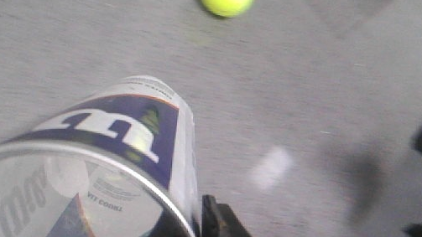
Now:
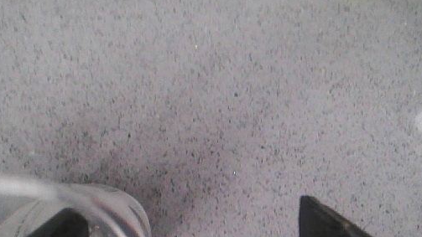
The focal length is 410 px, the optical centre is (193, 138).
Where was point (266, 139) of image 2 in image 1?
hidden
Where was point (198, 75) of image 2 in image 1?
[74, 74]
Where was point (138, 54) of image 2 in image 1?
[16, 49]
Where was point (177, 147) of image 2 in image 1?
hidden
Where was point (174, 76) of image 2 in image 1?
[51, 73]
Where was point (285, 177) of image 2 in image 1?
hidden
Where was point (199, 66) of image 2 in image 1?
[74, 67]
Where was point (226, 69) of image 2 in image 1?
[98, 72]
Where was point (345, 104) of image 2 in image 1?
[196, 110]
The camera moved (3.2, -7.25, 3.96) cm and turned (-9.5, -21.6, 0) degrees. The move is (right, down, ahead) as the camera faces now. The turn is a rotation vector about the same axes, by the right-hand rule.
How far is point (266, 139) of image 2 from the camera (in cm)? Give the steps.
In image 1: hidden, so can't triangulate
Depth by eye ≈ 34.7 cm
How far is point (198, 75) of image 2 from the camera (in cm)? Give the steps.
In image 1: (74, 74)
Lens distortion: small
Corrected for the turn = (74, 74) rotated by (9.5, 21.6, 0) degrees = (231, 5)
Shift in y = 5 - 75 = -70 px
Pixels from centre = 5 - 138 = -133 px
Depth = (focal length · move down - pixels from centre · move ahead) / shift = (410 · (-7.25) - (-133) · 3.96) / (-70) = (-2972.5 - (-526.68)) / (-70) = -2445.82 / (-70) = 34.9 cm
